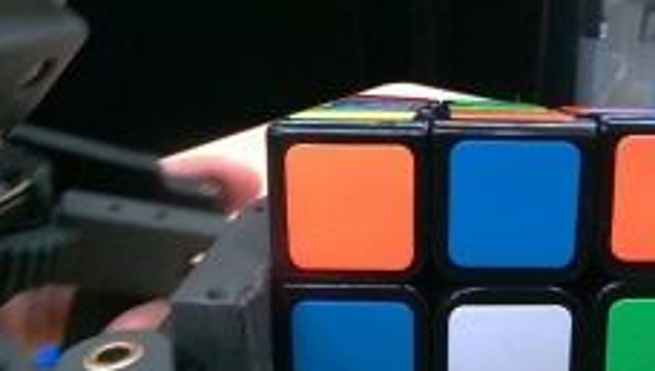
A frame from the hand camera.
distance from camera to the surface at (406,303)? 7.5 cm.
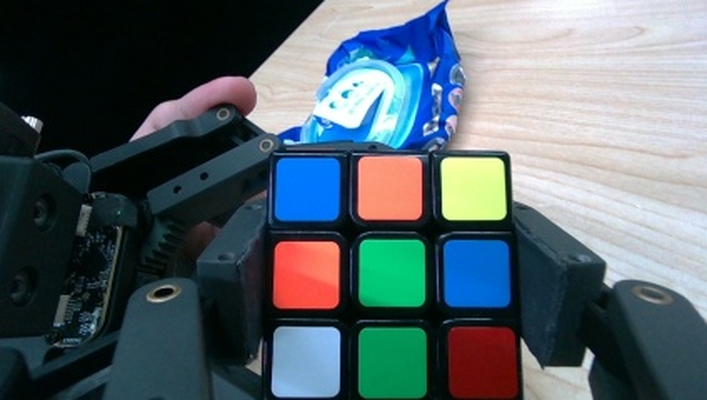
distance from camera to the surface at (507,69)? 26.6 cm.
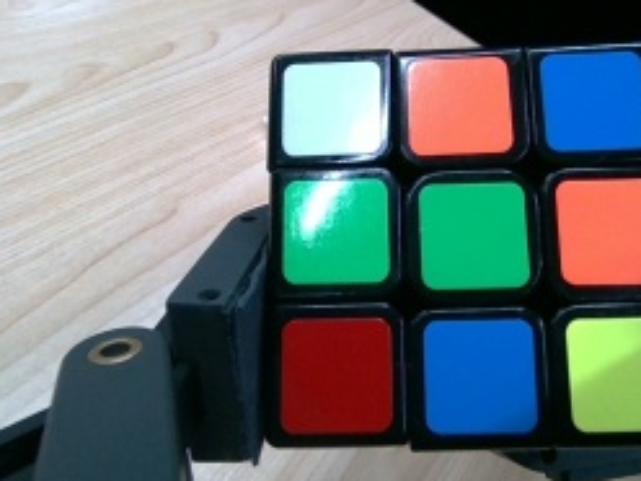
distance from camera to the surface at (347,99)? 8.7 cm.
